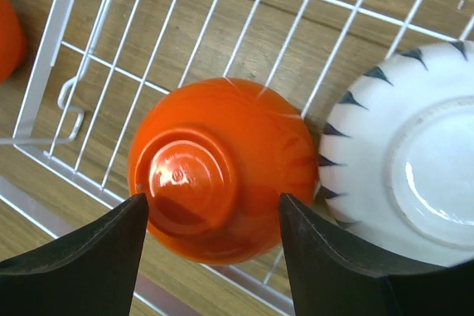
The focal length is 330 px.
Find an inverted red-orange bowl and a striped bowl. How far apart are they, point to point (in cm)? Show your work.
Inverted red-orange bowl: pixel (223, 169), depth ≈ 14.2 cm
Striped bowl: pixel (422, 158), depth ≈ 12.1 cm
Gap in the image plane ≈ 7.5 cm
Depth gap = 14.2 − 12.1 = 2.1 cm
Distance = √(gap in the image plane² + depth gap²) = √(7.5² + 2.1²) = 7.8 cm
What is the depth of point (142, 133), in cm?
16.6
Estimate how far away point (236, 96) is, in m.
0.163
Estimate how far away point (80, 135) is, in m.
0.296
